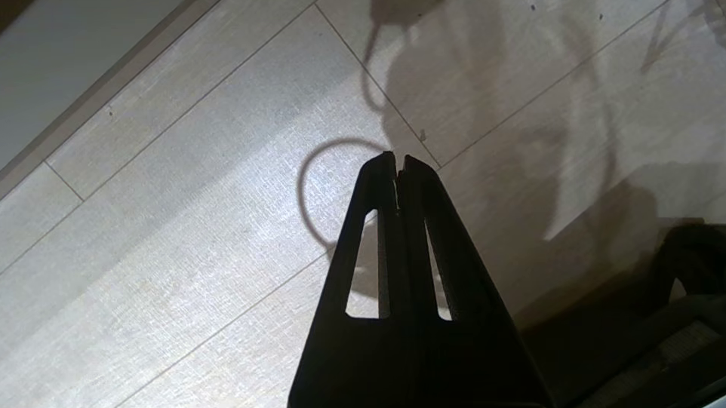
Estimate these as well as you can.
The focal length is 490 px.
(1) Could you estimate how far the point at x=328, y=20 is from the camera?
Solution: The point at x=328, y=20 sits 445 millimeters from the camera.
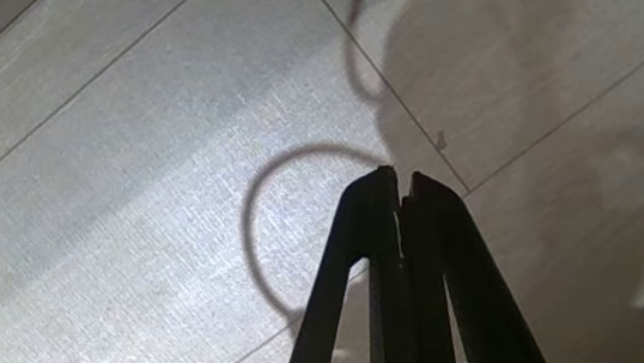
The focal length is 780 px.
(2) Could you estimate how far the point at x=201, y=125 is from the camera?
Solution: The point at x=201, y=125 sits 481 millimeters from the camera.
